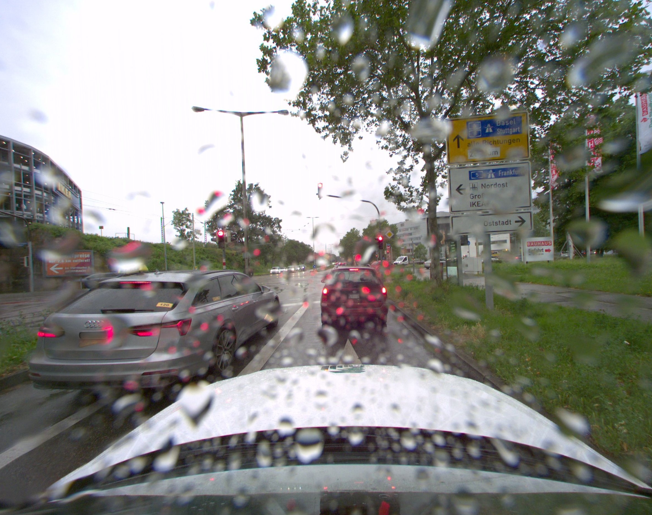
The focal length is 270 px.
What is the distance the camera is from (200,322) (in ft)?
10.8

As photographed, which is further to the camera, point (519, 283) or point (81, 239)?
point (81, 239)

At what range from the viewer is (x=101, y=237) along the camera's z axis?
118 ft

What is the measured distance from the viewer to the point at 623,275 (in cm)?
1140

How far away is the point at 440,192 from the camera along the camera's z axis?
6.83 meters

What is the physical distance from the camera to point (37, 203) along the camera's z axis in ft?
224

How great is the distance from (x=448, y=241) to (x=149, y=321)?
21.3ft

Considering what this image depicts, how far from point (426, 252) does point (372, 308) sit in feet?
7.52

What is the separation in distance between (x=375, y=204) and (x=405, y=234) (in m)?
10.0

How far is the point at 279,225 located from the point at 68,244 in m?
40.3

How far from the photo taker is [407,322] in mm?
6934

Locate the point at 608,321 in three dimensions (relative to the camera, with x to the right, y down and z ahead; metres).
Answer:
(4.93, 1.09, 4.40)

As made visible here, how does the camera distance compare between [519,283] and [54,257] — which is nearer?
[519,283]

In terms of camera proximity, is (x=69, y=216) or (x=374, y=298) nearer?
(x=374, y=298)

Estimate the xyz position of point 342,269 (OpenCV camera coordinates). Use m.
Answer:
(0.42, 0.28, 6.36)

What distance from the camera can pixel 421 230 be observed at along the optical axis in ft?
23.2

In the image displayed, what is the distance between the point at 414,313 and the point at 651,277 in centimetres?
1134

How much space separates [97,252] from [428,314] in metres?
38.4

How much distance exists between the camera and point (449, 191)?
671 cm

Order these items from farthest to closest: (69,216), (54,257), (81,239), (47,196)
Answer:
(69,216), (47,196), (81,239), (54,257)

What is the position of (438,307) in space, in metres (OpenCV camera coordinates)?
(3.06, 1.33, 7.08)

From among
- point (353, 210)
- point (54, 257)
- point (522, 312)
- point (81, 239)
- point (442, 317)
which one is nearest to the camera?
point (522, 312)

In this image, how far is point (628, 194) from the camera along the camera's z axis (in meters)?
28.4
